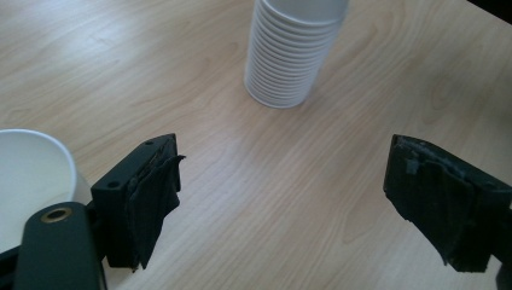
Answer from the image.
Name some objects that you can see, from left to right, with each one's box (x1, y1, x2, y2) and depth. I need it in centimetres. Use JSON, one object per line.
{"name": "white cup", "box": [0, 129, 91, 253], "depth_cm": 16.7}
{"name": "stack of white cups", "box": [244, 0, 348, 109], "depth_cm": 19.8}

